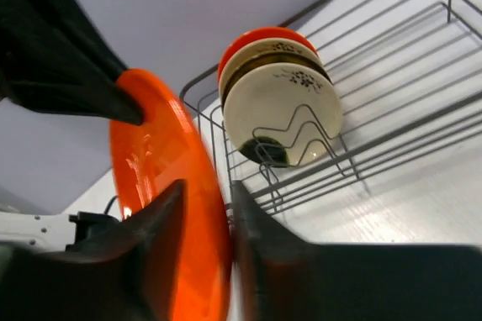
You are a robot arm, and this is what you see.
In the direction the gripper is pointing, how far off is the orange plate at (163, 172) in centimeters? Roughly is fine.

4 cm.

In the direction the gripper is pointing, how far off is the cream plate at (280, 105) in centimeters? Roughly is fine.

24 cm.

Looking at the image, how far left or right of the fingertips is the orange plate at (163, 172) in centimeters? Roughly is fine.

Left: 3 cm.

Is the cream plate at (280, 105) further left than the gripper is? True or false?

False.

